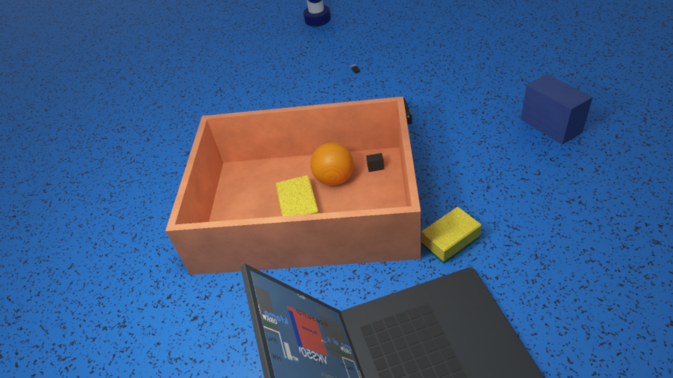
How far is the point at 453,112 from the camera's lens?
43.71 inches

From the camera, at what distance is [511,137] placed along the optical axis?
3.375 ft

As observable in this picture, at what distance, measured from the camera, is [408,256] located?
2.751 ft

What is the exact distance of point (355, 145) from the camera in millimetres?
1043

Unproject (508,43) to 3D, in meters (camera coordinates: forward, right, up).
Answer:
(1.281, 0.437, 0.372)

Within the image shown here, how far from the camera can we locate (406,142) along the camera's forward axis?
2.870 ft

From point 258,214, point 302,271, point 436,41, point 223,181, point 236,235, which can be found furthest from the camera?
point 436,41

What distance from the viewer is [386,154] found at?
1033mm

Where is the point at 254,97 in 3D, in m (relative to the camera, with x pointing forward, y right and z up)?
(1.247, -0.204, 0.228)

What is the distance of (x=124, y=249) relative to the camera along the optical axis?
0.94 meters

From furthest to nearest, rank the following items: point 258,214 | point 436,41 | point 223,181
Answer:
point 436,41 → point 223,181 → point 258,214

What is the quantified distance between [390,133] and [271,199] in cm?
27.3

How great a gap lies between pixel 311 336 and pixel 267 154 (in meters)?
0.50

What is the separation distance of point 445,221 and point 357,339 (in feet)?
0.82

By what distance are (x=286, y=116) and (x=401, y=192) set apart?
10.62 inches

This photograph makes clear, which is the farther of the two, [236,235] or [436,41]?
[436,41]

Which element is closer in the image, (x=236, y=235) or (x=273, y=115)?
(x=236, y=235)

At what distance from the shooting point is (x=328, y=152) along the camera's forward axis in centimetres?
93.5

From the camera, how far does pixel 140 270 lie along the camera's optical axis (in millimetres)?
899

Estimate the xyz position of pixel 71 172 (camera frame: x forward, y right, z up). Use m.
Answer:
(1.121, -0.590, 0.036)

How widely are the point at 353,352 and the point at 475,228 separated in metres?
0.29

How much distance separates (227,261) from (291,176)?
24.4 centimetres

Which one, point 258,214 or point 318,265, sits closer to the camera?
point 318,265
